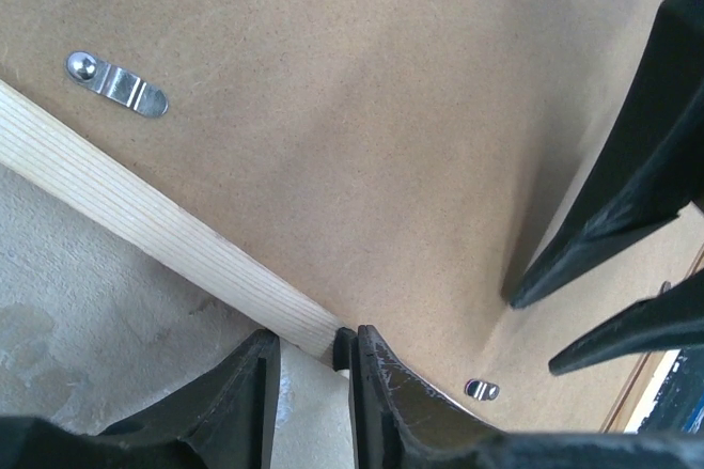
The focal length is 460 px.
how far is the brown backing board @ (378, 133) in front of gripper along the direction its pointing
5.1 cm

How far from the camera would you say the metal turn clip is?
11.0 cm

